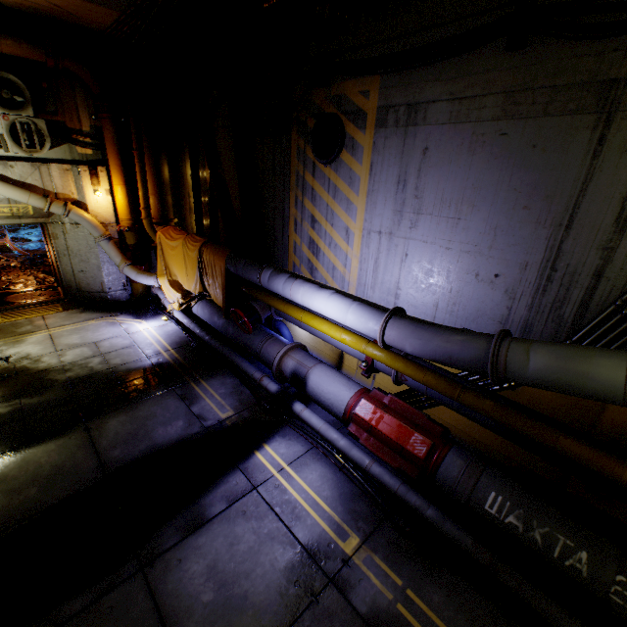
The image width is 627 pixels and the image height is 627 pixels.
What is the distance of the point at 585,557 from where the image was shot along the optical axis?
324 cm

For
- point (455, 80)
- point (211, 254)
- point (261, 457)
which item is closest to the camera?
point (455, 80)

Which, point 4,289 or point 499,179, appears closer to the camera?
point 499,179

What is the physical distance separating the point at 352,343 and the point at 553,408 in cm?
282

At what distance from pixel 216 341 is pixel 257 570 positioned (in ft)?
16.4

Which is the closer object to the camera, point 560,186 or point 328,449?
point 560,186

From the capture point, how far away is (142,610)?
10.4 ft

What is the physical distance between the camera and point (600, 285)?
11.6 feet

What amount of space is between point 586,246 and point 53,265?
1385 cm

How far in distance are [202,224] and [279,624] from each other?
9665 millimetres

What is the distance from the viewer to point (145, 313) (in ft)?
31.6

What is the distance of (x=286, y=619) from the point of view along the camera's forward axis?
3186 mm

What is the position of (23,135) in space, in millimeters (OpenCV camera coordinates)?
(-6920, -4236, 7469)

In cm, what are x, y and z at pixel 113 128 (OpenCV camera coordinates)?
(-549, -506, 859)

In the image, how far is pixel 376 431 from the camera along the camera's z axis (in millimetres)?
4871

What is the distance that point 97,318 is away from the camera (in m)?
9.08

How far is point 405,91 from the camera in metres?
4.57

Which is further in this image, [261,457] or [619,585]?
[261,457]

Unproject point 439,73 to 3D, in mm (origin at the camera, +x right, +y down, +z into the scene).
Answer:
(1686, -3208, 4199)

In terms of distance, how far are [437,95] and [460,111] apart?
1.42 feet

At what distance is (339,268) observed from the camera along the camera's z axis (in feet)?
20.8

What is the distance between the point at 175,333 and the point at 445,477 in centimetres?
722

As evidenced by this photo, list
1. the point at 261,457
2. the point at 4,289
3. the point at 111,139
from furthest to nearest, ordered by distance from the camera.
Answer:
the point at 4,289 → the point at 111,139 → the point at 261,457
